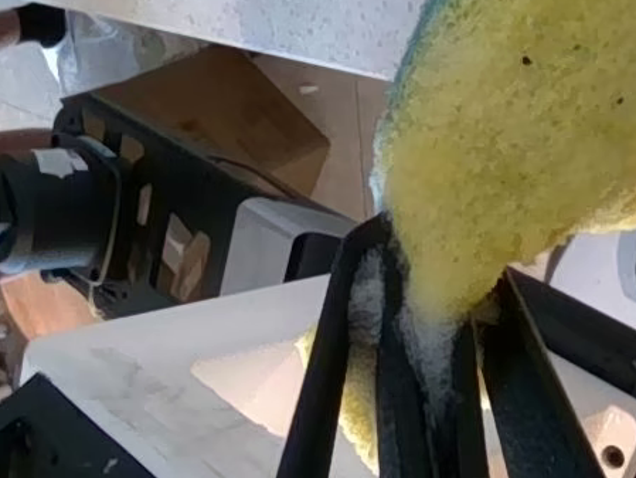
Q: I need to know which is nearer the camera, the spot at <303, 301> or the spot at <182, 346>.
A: spot at <182, 346>
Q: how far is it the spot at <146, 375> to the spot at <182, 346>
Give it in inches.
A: 1.2
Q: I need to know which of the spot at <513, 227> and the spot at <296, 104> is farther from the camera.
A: spot at <296, 104>
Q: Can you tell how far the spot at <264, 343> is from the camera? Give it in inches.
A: 15.6
